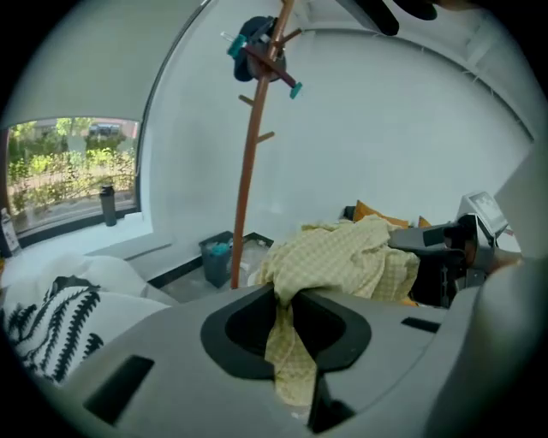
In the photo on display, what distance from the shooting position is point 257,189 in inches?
46.46

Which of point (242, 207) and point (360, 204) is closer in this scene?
point (242, 207)

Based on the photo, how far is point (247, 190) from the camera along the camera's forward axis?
1.221 ft

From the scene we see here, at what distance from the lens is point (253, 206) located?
1226 mm

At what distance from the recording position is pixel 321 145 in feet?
3.360

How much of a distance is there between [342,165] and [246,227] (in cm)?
103.9

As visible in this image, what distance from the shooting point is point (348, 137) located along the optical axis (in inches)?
36.26

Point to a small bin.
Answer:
(215, 258)

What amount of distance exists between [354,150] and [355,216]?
57.5cm

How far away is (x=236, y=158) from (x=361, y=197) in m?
1.035

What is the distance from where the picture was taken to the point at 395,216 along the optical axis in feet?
2.942

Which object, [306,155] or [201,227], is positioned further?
[306,155]

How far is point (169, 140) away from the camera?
43.0cm

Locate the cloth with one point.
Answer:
[294, 342]

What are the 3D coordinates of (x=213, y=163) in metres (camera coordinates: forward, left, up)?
(0.696, 0.384, 0.327)

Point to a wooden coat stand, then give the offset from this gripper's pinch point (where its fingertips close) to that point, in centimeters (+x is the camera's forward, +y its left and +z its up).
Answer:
(253, 145), offset (21.6, 7.7, 25.6)

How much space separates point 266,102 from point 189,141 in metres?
0.724

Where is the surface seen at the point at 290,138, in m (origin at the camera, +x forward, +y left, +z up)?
(1.106, -0.119, 0.757)

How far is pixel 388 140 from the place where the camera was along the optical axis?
0.790 metres

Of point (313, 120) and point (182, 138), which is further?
point (313, 120)
